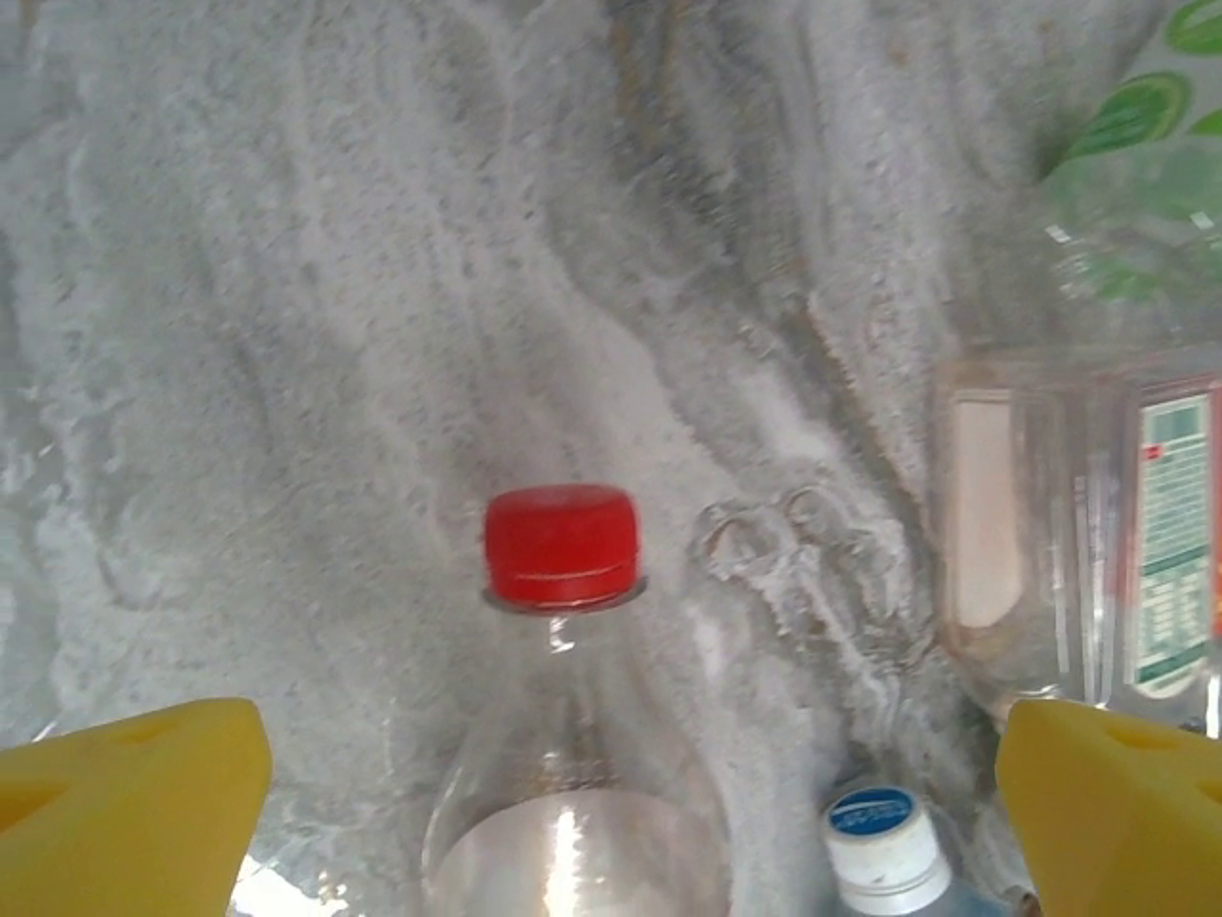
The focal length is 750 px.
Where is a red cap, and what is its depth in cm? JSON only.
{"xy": [562, 545], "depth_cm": 13.4}
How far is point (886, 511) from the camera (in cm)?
22.3
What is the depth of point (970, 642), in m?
0.219
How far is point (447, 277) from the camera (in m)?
0.163
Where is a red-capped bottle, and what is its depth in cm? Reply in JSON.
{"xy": [617, 849], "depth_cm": 15.5}
